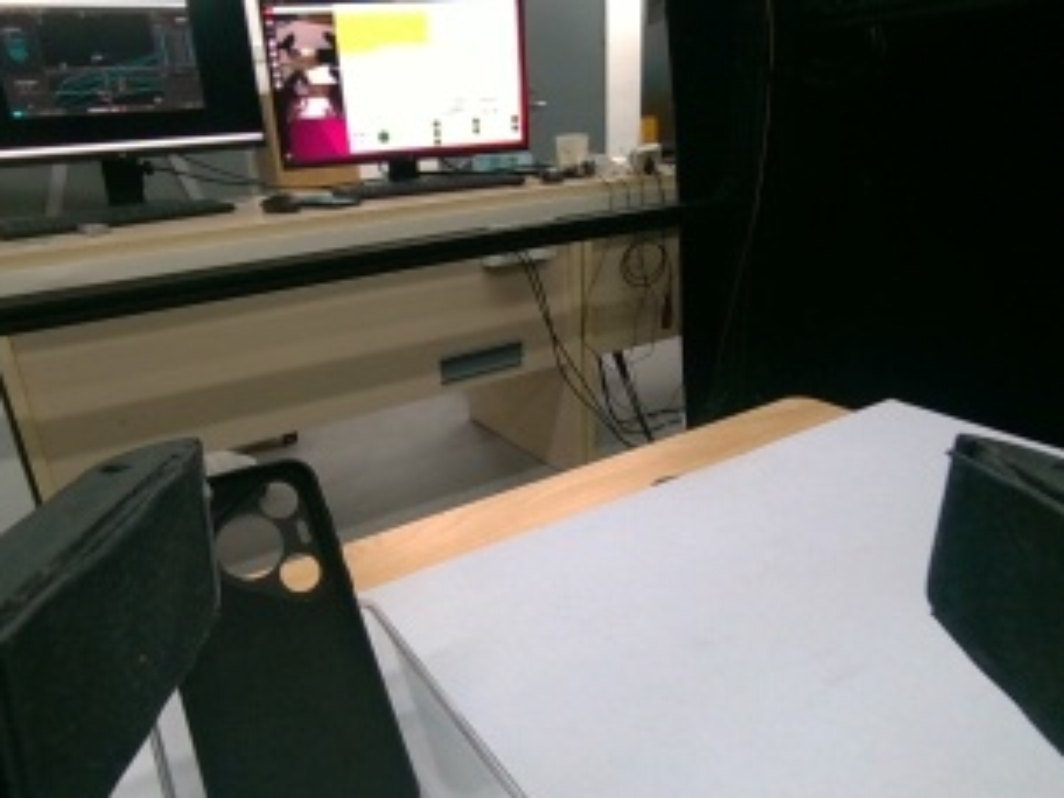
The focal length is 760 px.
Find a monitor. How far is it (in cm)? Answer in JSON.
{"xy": [397, 82], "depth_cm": 172.2}
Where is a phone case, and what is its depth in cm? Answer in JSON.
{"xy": [292, 726], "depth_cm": 31.3}
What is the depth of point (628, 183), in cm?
168.6
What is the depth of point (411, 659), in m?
0.31
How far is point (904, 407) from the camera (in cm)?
69.5
